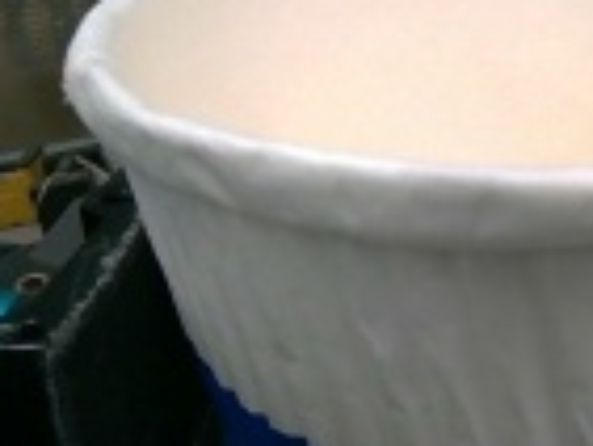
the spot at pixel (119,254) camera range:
9.0 cm
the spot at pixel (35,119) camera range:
268.0 cm
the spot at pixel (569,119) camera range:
9.9 cm
